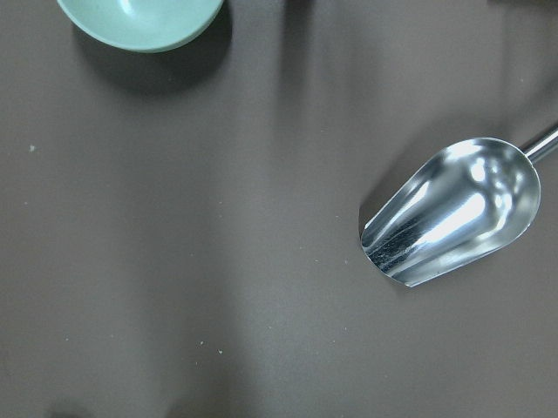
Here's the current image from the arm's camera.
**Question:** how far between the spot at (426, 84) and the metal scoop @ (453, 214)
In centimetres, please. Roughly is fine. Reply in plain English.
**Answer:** Close to 12 cm.

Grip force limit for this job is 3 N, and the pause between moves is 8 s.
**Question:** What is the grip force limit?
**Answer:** The grip force limit is 3 N.

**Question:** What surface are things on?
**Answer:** A plain, dark grey flat surface.

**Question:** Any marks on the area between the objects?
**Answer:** Yes, a few small pale specks are scattered there.

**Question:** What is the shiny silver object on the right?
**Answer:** It is a metal scoop with a thin handle.

